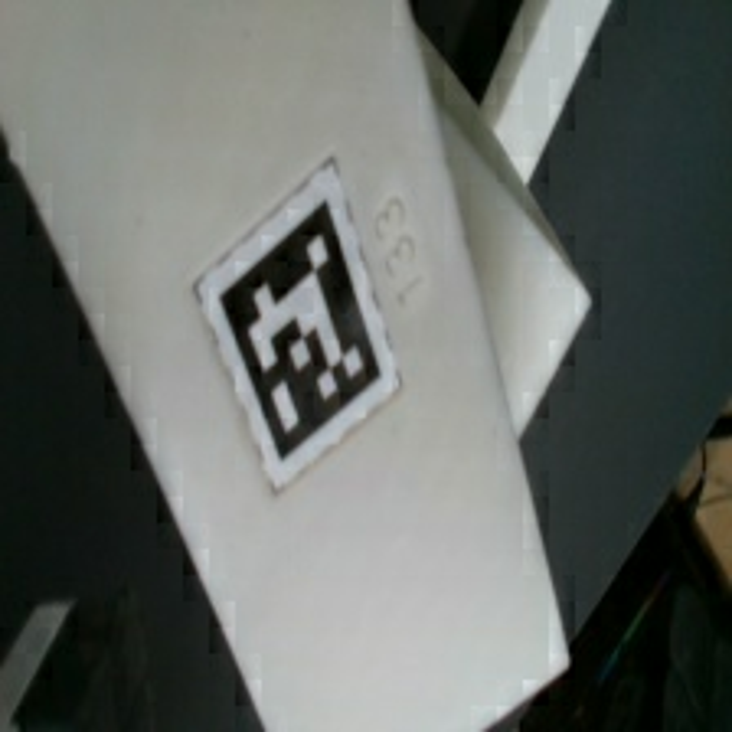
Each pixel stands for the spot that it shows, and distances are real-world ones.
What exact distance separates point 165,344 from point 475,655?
0.067 meters

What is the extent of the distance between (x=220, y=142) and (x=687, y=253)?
0.865ft

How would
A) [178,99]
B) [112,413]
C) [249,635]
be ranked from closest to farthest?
1. [178,99]
2. [249,635]
3. [112,413]

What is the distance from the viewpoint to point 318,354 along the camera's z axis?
8.8cm

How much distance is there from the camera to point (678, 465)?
29.8 cm

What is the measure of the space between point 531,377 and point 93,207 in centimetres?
9.6

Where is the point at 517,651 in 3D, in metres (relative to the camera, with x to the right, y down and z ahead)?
(0.029, 0.033, 0.104)

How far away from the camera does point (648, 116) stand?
0.249 m

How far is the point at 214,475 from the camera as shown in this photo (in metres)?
0.092

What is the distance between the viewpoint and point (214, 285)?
85 millimetres

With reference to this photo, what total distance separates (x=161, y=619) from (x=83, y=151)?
0.881 ft

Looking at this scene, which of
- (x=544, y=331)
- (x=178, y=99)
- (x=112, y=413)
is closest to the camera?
(x=178, y=99)

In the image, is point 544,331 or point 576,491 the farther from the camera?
point 576,491

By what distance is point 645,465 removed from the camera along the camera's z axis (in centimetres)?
29.7

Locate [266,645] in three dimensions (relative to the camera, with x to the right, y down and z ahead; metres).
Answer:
(-0.020, 0.031, 0.100)

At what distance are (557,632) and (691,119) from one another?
0.690ft

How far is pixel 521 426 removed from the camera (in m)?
0.131

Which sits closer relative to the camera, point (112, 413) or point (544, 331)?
point (544, 331)

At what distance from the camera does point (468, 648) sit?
0.338ft

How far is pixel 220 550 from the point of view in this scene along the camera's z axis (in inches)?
3.74

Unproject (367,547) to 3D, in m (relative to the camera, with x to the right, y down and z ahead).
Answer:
(-0.001, 0.020, 0.097)

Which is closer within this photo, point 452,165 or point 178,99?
point 178,99
